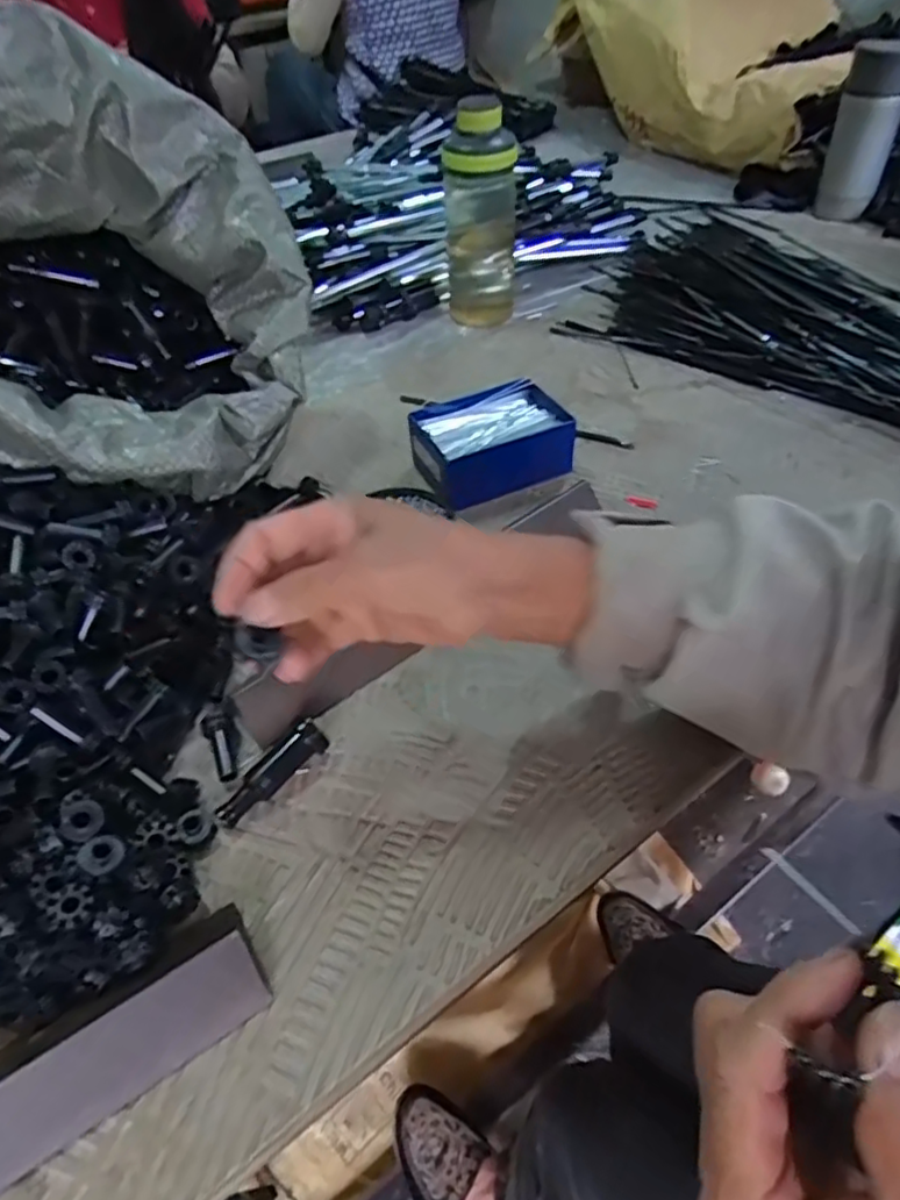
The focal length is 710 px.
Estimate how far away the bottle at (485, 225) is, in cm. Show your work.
Edge pixels: (479, 95), (479, 327)
Actual size ≈ 22.8 cm
Size in the image = 327 - 95 = 232 px
Distance from the camera = focal length * actual size / size in the image = 710 * 22.8 / 232 = 69.8 cm
